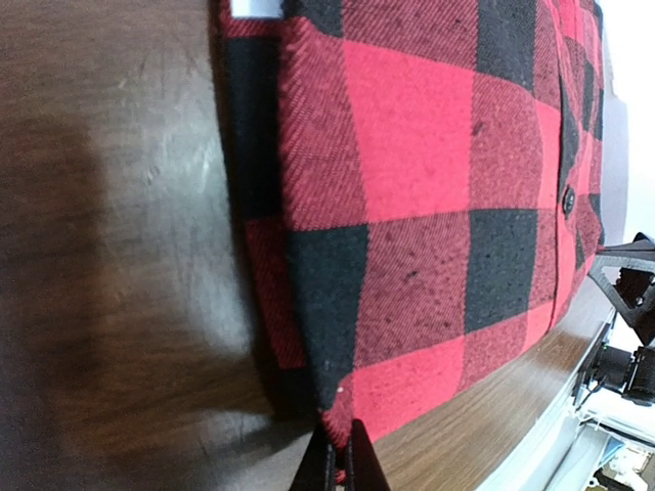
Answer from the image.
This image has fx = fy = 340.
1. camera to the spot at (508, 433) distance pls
Roughly 9.0 inches.
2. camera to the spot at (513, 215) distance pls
Roughly 4.4 inches.
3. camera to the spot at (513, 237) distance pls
Roughly 4.4 inches.
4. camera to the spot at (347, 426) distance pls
Roughly 3.4 inches.
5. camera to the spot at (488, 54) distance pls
Roughly 3.4 inches.
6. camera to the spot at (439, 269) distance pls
Roughly 3.7 inches.
